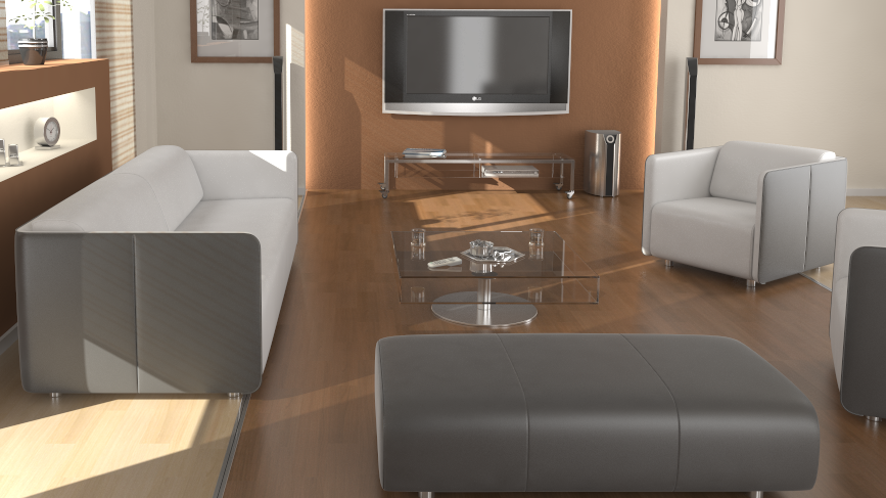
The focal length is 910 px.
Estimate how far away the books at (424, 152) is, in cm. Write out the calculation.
Edges: (403, 152), (445, 153)
True size ≈ 35.6 cm
Size in pixels = √((445 − 403)² + (153 − 152)²) = 42 px
Depth = focal length × true size ÷ size in pixels = 910 × 35.6 ÷ 42 = 771.3 cm
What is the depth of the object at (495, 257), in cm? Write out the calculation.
Edges: (462, 255), (525, 255)
True size ≈ 30.9 cm
Size in pixels = 525 − 462 = 63 px
Depth = focal length × true size ÷ size in pixels = 910 × 30.9 ÷ 63 = 446.3 cm
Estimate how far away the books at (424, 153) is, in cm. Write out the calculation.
Edges: (403, 152), (445, 154)
True size ≈ 36.0 cm
Size in pixels = √((445 − 403)² + (154 − 152)²) = 42 px
Depth = focal length × true size ÷ size in pixels = 910 × 36.0 ÷ 42 = 780.0 cm
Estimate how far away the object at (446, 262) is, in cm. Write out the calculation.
Edges: (427, 265), (462, 259)
True size ≈ 16.6 cm
Size in pixels = √((462 − 427)² + (265 − 259)²) = 36 px
Depth = focal length × true size ÷ size in pixels = 910 × 16.6 ÷ 36 = 419.6 cm
